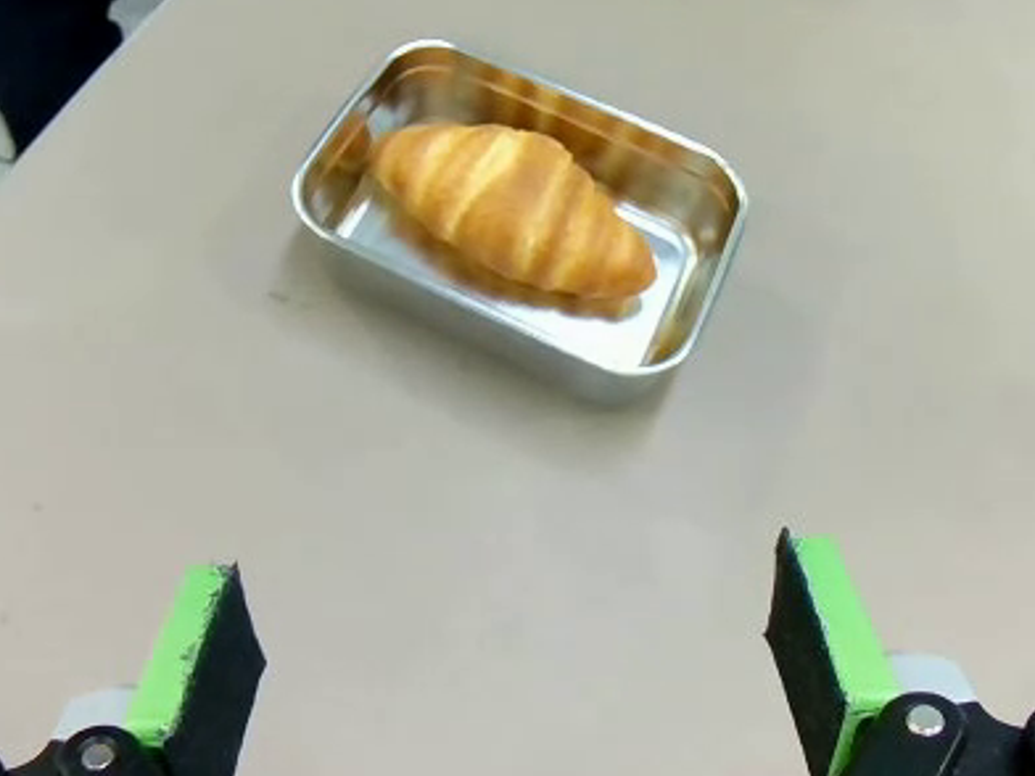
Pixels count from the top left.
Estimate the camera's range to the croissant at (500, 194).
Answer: 42.9cm
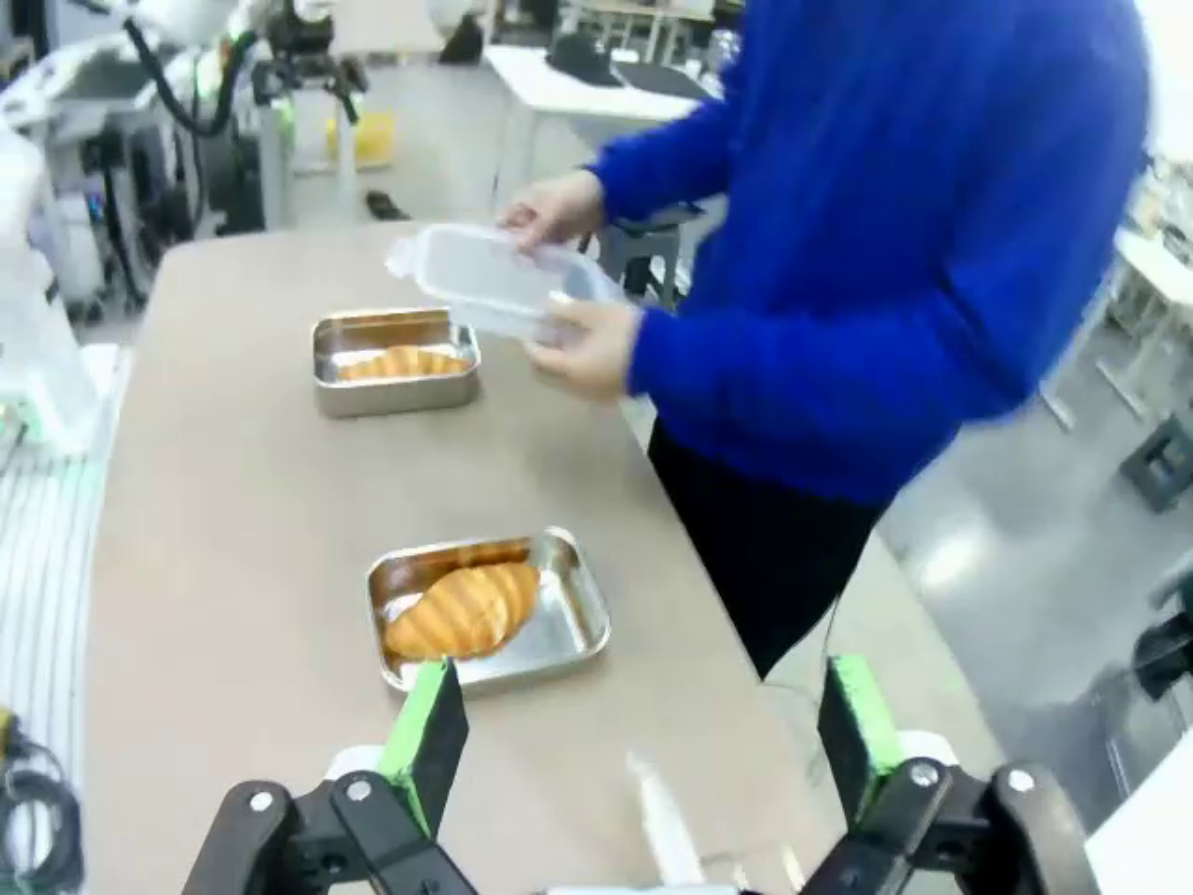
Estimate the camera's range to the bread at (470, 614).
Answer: 53.3cm
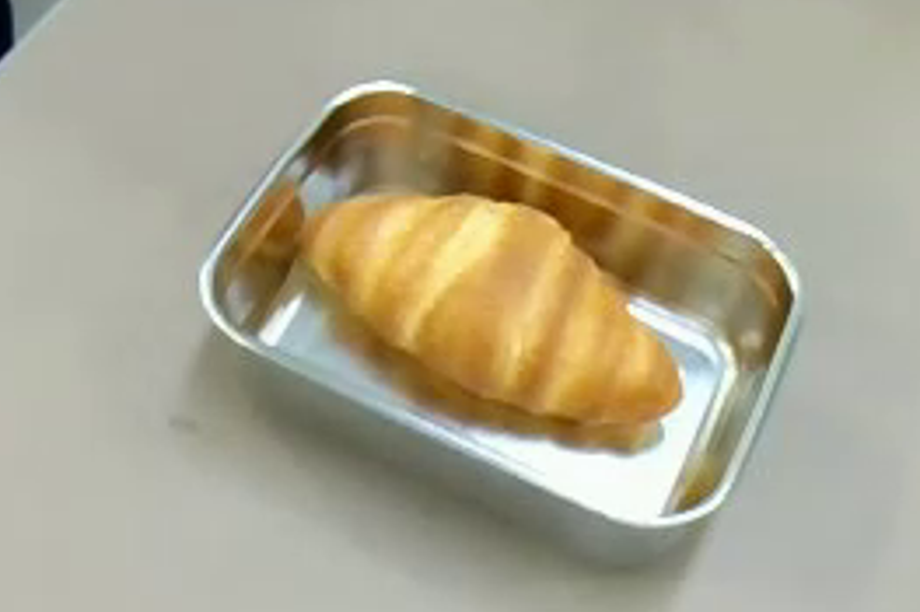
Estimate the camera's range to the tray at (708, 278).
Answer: 45.2cm
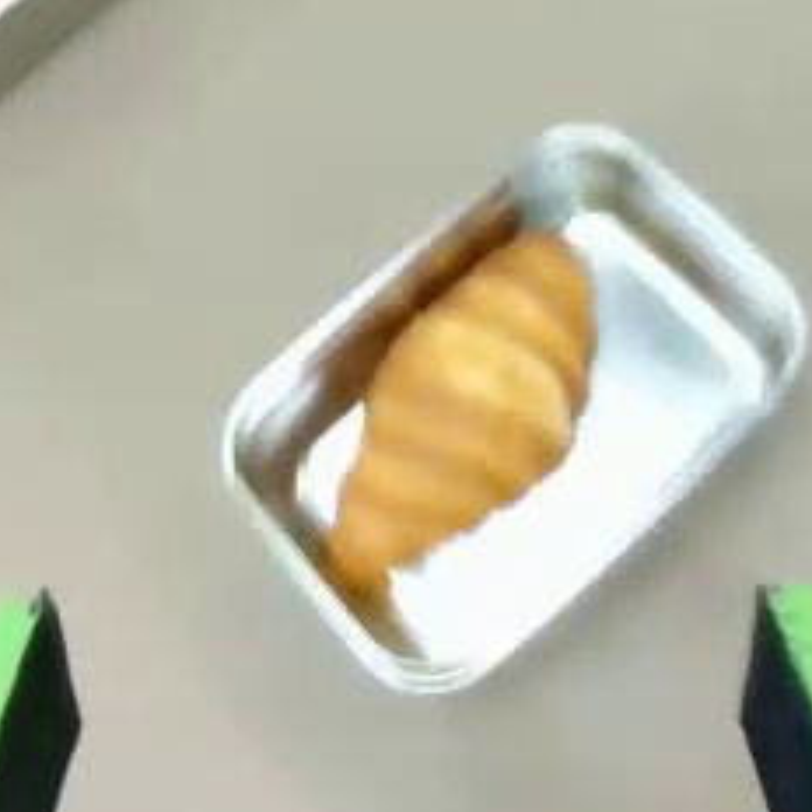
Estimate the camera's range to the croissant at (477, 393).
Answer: 43.0cm
